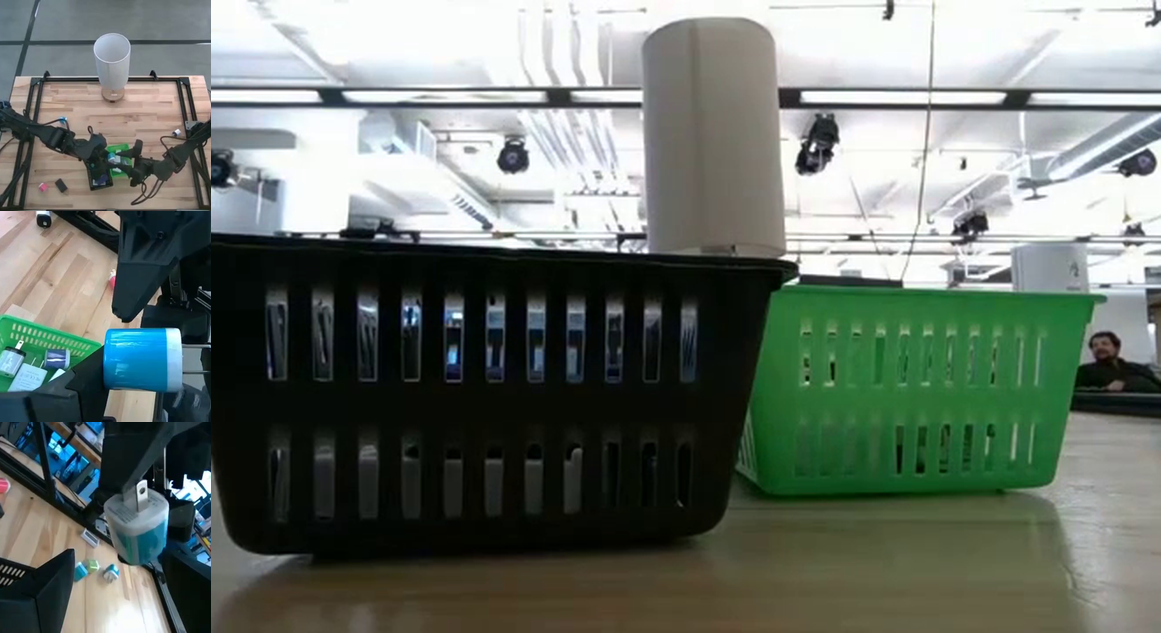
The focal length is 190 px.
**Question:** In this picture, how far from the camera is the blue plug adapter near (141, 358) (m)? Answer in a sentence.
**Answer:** The camera is separated from the blue plug adapter near (141, 358) by 0.077 m.

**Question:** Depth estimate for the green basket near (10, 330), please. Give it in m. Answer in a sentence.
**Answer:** The z-distance from the camera to the green basket near (10, 330) is 0.306 m.

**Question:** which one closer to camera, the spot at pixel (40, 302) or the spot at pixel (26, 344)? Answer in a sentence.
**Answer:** Comparing how far the spot at pixel (40, 302) and the spot at pixel (26, 344) are from the camera, the nearer is the spot at pixel (26, 344).

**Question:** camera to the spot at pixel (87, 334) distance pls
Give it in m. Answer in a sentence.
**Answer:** By my estimate, the spot at pixel (87, 334) is 0.386 m from the camera.

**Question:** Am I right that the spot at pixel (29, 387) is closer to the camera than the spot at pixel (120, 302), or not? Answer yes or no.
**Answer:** No

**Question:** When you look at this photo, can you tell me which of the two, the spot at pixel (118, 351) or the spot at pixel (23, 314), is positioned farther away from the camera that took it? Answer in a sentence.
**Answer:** When the spot at pixel (118, 351) and the spot at pixel (23, 314) are compared by camera distance, the farther is the spot at pixel (23, 314).

